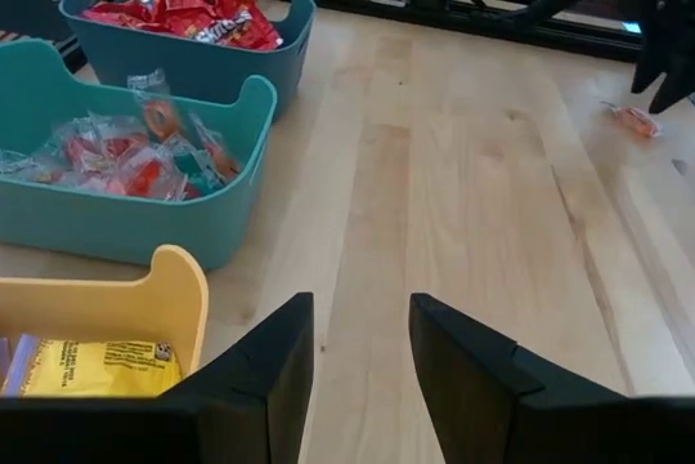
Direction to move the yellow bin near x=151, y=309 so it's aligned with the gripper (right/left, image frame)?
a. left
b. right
b.
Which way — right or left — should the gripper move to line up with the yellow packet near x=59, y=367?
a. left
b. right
a.
